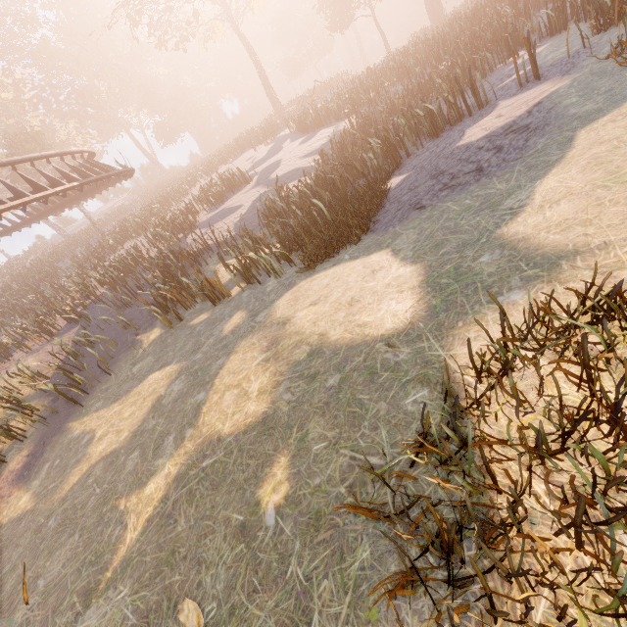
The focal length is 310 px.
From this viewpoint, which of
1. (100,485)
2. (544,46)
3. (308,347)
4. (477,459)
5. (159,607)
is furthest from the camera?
(544,46)

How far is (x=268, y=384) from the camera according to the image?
457cm

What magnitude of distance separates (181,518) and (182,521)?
2.1 inches

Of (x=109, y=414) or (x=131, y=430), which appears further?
(x=109, y=414)

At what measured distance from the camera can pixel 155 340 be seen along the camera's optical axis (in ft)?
33.4

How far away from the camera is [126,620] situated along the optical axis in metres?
2.87

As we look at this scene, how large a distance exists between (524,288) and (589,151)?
2919 mm

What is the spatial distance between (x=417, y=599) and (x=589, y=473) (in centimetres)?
123

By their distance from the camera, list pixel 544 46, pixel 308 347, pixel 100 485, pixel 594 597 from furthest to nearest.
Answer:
pixel 544 46 > pixel 100 485 > pixel 308 347 > pixel 594 597

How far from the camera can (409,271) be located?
4.69 meters

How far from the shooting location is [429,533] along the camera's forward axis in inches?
71.7

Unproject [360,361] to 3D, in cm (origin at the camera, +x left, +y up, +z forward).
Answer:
(-56, -58, 376)

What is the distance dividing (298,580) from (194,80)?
314 ft

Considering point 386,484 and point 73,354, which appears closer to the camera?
point 386,484

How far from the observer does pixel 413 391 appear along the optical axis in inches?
117

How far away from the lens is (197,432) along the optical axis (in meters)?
4.71

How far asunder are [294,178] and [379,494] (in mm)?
16190

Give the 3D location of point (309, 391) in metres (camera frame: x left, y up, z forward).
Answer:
(0.05, -0.97, 3.90)

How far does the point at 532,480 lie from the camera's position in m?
1.94

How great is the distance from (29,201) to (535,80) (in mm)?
17315

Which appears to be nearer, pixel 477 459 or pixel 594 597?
pixel 594 597

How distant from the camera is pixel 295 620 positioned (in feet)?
6.89

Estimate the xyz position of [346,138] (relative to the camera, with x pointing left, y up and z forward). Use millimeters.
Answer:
(-1653, 8807, 15789)
